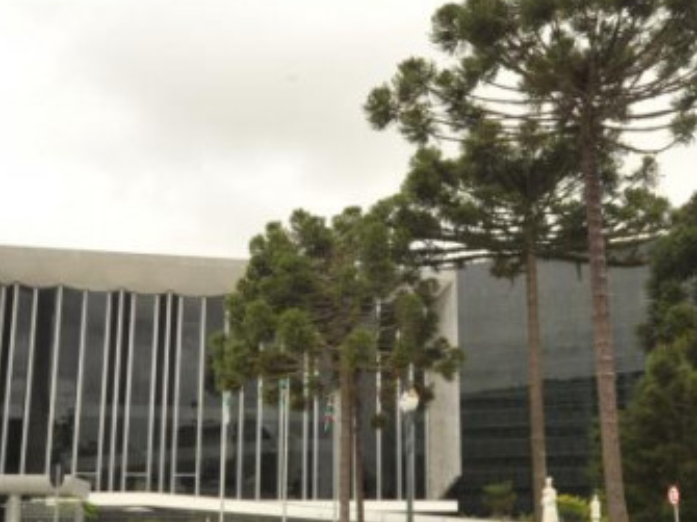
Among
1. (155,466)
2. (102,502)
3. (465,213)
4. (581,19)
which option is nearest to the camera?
(581,19)

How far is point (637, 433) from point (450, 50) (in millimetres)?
19320

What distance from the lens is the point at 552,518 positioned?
30758mm

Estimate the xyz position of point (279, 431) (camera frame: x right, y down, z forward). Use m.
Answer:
(-5.21, 13.07, 78.83)

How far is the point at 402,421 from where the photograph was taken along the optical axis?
76.9m

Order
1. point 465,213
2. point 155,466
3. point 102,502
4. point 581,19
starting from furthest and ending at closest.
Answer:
point 155,466 > point 102,502 > point 465,213 > point 581,19

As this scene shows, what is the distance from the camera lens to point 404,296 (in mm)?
40905

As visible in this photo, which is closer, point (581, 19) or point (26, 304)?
point (581, 19)

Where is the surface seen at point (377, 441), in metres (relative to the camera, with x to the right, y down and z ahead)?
(2.28, 13.94, 79.08)

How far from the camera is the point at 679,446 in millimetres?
42206

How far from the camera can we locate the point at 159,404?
79.2 meters

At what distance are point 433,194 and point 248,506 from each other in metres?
35.0

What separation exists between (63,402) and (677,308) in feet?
173

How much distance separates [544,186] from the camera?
128 feet

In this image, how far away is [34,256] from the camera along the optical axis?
7601cm

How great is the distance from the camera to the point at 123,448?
254 feet

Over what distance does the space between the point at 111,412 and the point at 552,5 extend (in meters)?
56.0

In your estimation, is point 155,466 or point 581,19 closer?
point 581,19

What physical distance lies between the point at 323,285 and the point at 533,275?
8735 millimetres

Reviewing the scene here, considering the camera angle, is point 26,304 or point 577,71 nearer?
point 577,71

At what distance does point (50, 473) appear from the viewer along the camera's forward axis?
72382 mm

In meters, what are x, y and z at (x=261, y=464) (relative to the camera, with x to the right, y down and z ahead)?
(-6.57, 15.45, 77.99)

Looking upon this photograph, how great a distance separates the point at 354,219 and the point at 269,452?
38.7m
